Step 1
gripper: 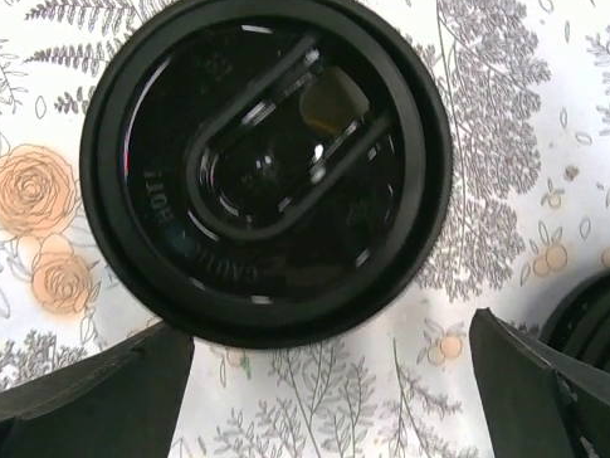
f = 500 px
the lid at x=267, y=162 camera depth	11.4 centimeters
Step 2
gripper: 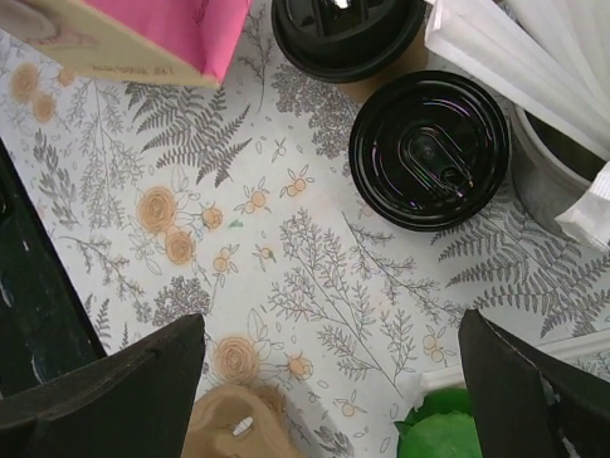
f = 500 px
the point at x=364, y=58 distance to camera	26.6 centimeters
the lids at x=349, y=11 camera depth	26.2 centimeters
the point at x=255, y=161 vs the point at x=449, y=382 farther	The point at x=255, y=161
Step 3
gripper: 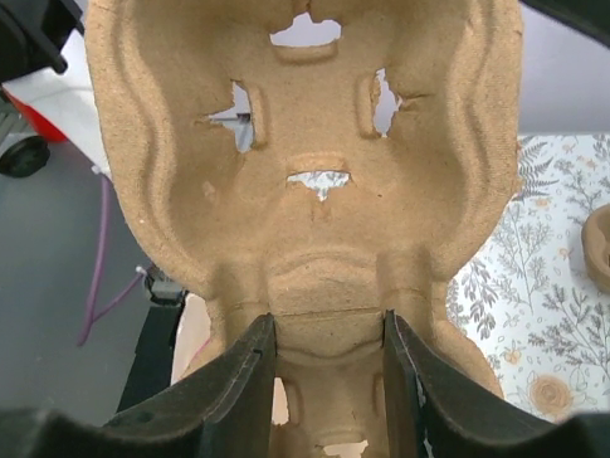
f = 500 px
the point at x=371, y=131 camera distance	16.1 centimeters
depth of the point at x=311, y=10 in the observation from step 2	27.0 centimeters
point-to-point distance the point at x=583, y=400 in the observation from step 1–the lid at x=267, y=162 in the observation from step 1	7.9 centimeters
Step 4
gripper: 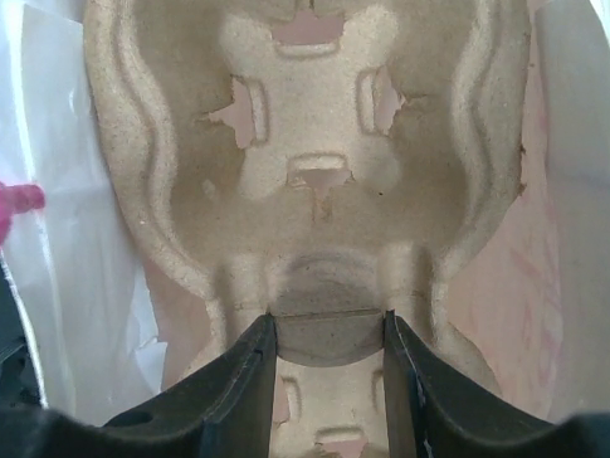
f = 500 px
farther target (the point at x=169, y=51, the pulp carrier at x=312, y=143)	The pulp carrier at x=312, y=143
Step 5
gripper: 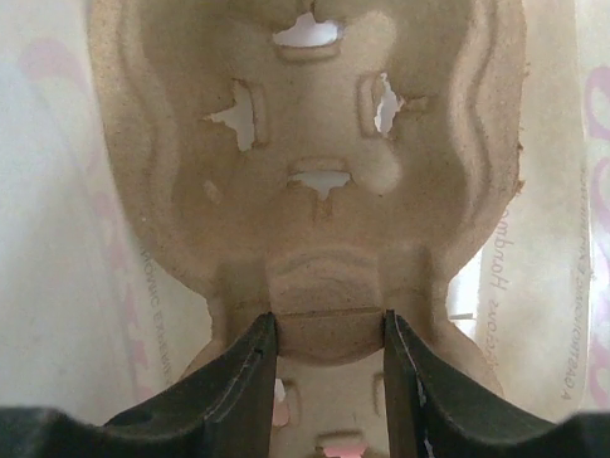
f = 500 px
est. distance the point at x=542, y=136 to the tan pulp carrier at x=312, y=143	8.5 centimeters
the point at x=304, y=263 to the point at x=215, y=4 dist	7.3 centimeters
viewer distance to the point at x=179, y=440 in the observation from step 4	5.2 centimeters
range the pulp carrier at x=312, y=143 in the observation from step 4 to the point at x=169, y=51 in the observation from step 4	5.0 centimeters
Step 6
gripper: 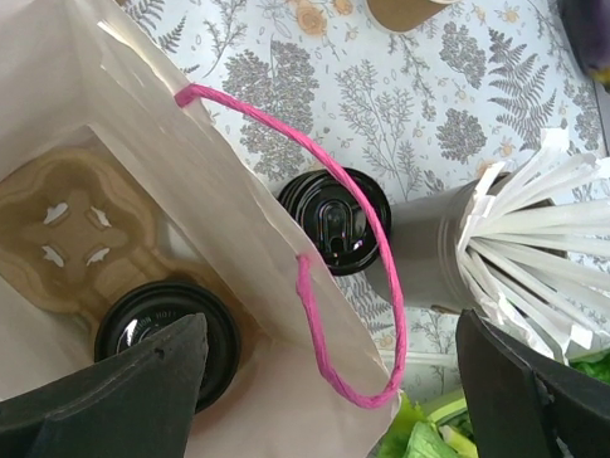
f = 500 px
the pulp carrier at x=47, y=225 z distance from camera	38.3 centimeters
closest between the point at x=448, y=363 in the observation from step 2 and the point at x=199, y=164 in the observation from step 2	The point at x=448, y=363 in the observation from step 2
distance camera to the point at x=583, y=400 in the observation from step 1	8.0 centimeters
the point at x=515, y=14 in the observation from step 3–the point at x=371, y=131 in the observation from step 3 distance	5.7 centimeters
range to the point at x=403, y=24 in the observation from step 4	14.1 centimeters
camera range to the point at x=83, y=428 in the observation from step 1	8.6 centimeters
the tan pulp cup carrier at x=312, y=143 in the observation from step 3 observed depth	16.4 centimeters
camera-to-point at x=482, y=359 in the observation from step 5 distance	14.5 centimeters
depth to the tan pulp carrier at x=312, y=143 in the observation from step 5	15.9 centimeters
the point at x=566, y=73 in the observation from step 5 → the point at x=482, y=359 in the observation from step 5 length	10.4 centimeters
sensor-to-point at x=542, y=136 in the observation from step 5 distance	17.5 centimeters
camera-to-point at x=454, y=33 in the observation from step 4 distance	12.7 centimeters
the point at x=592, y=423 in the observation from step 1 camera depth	7.4 centimeters
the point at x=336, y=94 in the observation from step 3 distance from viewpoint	16.0 centimeters
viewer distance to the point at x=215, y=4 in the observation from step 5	13.7 centimeters
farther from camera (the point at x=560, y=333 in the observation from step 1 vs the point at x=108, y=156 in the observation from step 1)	The point at x=560, y=333 in the observation from step 1
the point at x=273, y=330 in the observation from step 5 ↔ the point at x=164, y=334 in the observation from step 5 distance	8.5 centimeters
